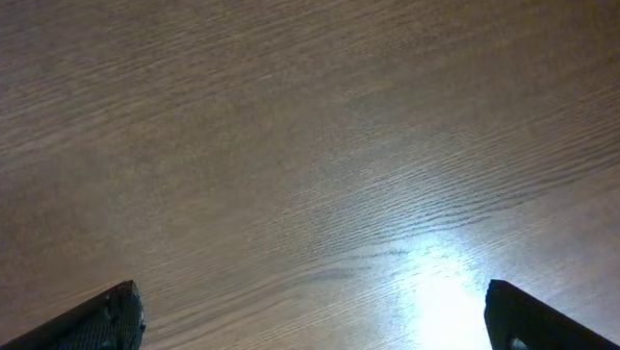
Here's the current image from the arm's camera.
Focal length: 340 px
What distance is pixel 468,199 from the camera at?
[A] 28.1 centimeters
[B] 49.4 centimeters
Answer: [A]
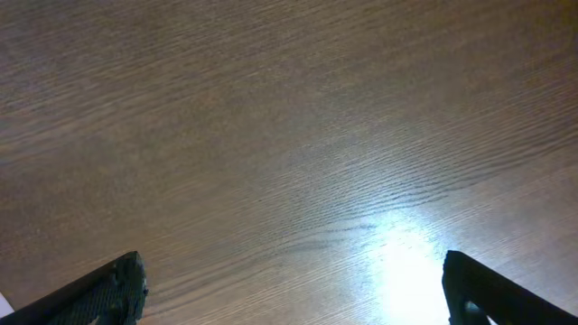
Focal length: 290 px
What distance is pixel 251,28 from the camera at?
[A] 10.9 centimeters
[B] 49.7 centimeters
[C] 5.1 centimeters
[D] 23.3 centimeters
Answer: [D]
